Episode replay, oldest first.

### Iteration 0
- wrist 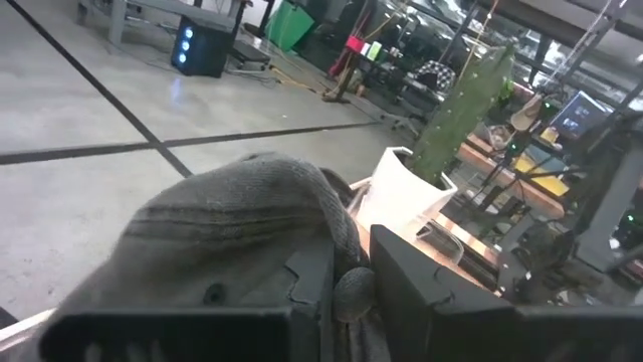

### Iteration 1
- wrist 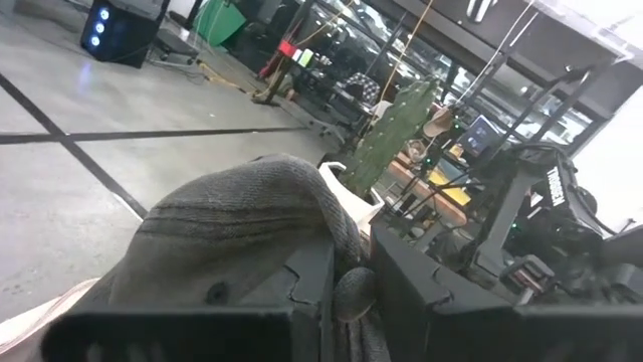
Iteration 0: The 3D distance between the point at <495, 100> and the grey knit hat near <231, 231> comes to 0.50 m.
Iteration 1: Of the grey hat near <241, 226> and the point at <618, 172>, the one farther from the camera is the point at <618, 172>.
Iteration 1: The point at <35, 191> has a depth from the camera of 1.39 m.
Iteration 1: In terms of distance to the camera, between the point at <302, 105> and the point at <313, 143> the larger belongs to the point at <302, 105>.
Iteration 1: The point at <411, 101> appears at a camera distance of 0.54 m.
